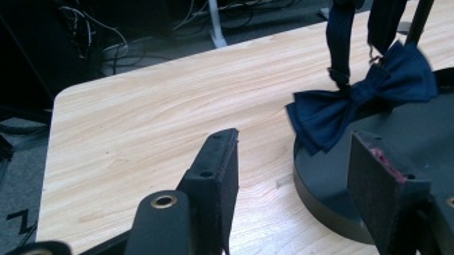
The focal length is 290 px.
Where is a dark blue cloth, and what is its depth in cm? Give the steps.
Pixel: (399, 81)
Endpoints: (295, 129), (428, 63)
Size in the image = sqrt((428 - 295)^2 + (129 - 63)^2) = 148 px
Physical size: about 11.2 cm
Distance from the camera = focal length * physical size / size in the image = 290 * 11.2 / 148 = 21.9 cm
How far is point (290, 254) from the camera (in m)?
0.24
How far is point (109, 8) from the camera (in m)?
1.60
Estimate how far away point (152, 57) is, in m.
1.64
